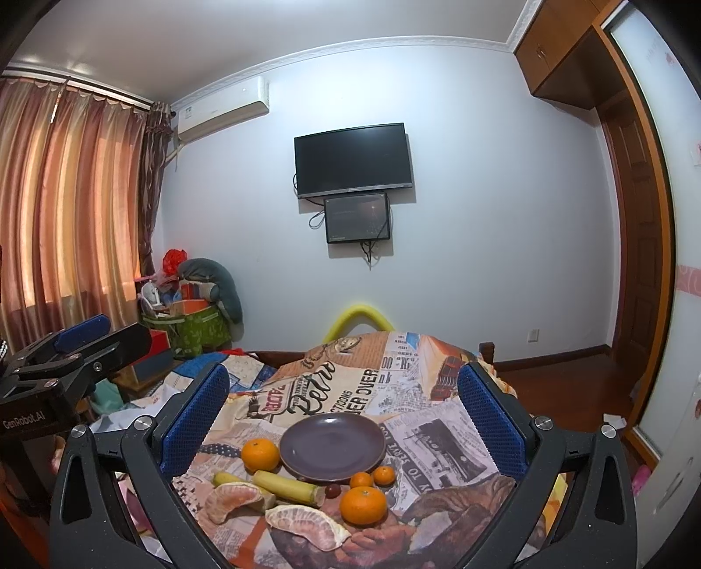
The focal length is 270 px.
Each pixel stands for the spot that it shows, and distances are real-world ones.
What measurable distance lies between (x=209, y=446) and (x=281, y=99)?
2113 mm

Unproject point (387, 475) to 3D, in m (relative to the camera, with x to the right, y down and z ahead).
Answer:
(0.067, 0.279, 0.335)

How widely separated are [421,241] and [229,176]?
1.470m

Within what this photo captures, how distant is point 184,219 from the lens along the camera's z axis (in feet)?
6.321

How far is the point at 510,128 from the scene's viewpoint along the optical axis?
1.356 metres

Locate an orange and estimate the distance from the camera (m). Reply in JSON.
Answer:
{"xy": [260, 454], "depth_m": 0.367}

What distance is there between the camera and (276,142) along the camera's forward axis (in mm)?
1688

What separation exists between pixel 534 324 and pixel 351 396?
162.3cm

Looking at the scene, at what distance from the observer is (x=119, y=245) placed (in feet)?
4.767

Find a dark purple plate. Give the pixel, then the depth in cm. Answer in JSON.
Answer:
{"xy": [332, 447], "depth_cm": 44.5}

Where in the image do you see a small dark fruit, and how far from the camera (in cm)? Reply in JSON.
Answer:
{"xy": [333, 491], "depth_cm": 32.0}

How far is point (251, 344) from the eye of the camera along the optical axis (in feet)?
6.489

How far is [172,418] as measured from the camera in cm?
6.9

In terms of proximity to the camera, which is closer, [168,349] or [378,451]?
[378,451]

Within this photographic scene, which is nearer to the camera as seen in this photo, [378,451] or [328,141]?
[378,451]

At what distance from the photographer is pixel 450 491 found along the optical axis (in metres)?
0.302

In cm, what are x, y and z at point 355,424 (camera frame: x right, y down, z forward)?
(2.5, 26.9, 49.8)

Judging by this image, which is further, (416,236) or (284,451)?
(416,236)

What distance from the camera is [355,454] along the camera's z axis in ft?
1.373

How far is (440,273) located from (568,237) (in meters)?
1.046
